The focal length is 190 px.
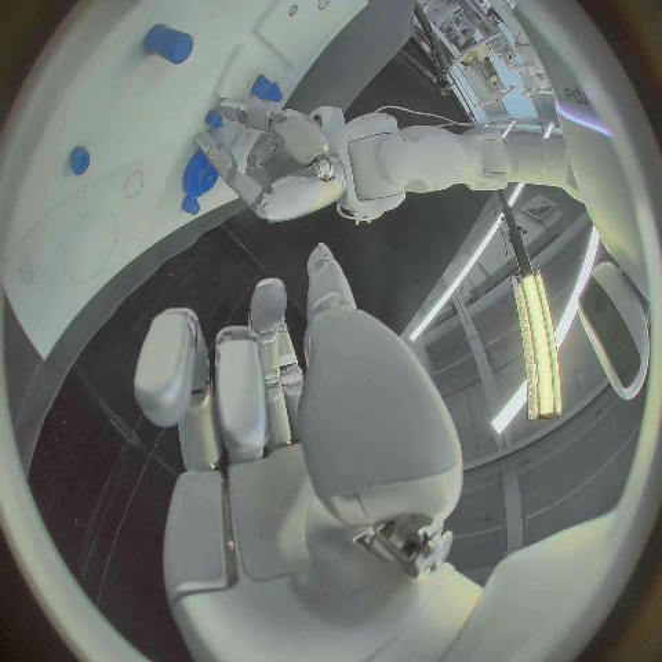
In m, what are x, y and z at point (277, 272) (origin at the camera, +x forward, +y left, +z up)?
(0.812, 0.211, 0.210)

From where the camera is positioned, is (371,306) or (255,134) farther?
(371,306)

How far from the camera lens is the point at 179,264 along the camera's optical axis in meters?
0.510

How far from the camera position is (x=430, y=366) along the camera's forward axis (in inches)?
101.37

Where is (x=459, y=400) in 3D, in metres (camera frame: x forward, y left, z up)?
(1.975, -1.738, -0.721)

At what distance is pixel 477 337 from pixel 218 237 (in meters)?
2.569

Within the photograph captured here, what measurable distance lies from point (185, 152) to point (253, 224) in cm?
62.1

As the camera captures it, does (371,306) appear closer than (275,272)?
No

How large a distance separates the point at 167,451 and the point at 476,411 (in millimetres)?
2665

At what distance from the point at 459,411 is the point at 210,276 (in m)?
2.653

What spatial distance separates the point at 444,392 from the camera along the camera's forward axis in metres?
2.206

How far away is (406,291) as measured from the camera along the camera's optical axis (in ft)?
3.475

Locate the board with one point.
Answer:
(83, 222)

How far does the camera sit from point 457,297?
92.93 inches

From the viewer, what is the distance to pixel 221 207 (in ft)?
0.982

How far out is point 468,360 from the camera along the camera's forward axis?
2.126 meters

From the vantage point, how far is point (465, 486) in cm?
130.4
